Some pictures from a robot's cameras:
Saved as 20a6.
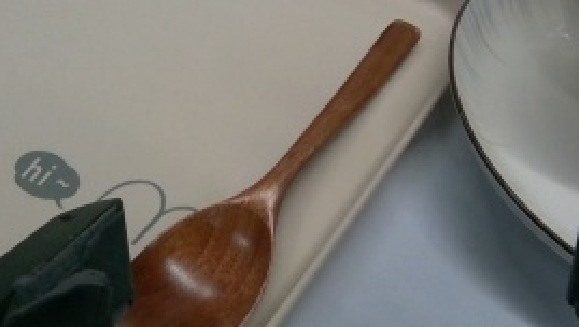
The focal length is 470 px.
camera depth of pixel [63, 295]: 2.7 inches
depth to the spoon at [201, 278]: 5.7 inches
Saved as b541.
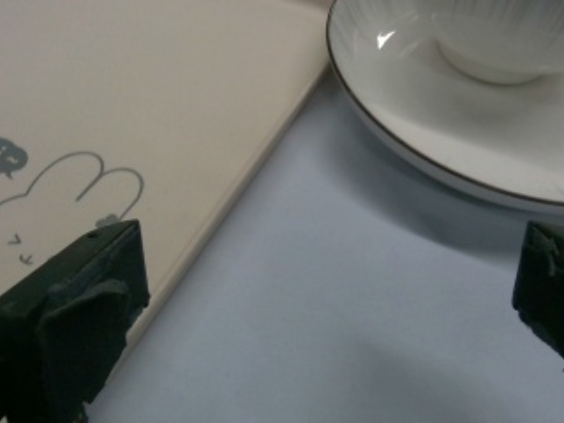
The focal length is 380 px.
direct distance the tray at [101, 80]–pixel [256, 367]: 6.7 inches
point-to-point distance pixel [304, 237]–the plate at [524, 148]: 4.3 inches
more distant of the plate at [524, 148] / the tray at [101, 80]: the tray
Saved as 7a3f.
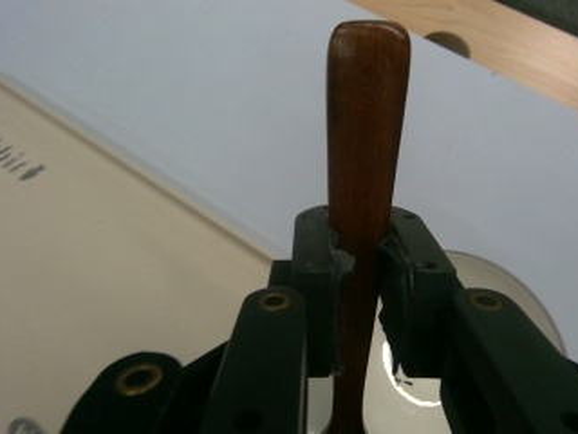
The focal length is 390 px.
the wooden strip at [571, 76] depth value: 13.2 inches
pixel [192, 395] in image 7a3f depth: 2.5 inches
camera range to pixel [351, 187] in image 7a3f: 3.3 inches
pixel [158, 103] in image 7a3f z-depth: 13.6 inches
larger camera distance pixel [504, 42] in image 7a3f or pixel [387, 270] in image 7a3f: pixel [504, 42] in image 7a3f
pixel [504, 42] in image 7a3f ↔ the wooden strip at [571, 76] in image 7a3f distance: 2.7 inches
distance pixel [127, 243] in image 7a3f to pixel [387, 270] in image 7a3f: 10.1 inches
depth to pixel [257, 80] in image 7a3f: 13.5 inches
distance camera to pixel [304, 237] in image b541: 6.2 inches
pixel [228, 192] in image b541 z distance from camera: 6.6 inches
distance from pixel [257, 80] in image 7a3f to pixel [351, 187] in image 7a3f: 11.2 inches
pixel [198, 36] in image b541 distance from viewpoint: 8.9 inches
